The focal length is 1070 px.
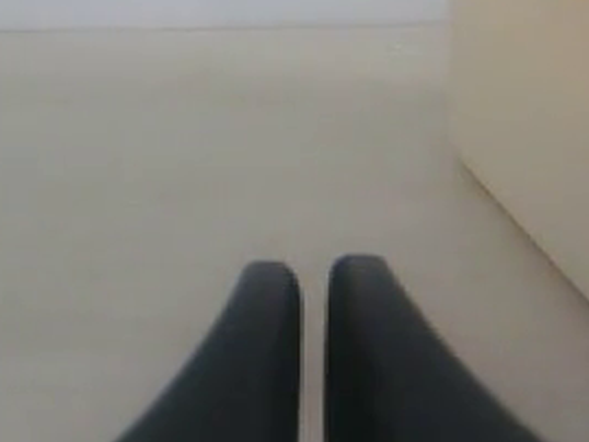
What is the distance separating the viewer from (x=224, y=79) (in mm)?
638

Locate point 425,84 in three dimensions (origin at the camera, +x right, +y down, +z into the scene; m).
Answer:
(0.077, -0.080, 0.624)

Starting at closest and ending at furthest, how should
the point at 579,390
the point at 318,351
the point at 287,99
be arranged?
the point at 318,351 < the point at 579,390 < the point at 287,99

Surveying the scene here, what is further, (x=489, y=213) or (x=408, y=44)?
(x=408, y=44)

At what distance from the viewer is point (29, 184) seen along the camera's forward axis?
0.545 m

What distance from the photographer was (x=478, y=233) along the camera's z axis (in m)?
0.496

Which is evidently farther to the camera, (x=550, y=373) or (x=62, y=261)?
(x=62, y=261)

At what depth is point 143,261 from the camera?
0.487 meters

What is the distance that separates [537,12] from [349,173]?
0.165 meters

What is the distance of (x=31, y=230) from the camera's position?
50.9 centimetres

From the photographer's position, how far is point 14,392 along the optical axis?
1.390ft

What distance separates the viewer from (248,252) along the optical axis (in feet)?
1.602

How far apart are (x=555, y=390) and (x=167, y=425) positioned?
1.127 feet

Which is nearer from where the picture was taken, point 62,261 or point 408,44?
point 62,261

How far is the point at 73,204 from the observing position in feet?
1.734

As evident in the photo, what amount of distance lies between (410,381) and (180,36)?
0.626 metres

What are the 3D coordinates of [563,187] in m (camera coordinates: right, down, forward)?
(0.108, -0.014, 0.432)

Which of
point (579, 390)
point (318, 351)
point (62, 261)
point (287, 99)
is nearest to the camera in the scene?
point (318, 351)

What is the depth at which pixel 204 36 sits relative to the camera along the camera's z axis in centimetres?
69.5

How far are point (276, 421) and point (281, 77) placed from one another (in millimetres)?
565

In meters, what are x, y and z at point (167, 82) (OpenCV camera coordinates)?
(-0.076, -0.083, 0.637)

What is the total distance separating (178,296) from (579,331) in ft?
0.544
